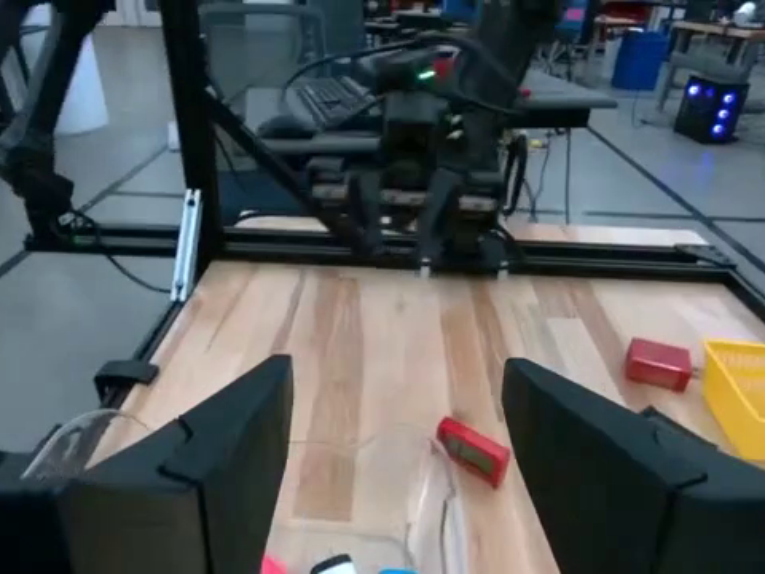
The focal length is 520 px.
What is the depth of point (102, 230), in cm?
79.9
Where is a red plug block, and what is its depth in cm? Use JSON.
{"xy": [657, 365], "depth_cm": 52.9}
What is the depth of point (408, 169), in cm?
48.2
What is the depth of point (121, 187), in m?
3.25
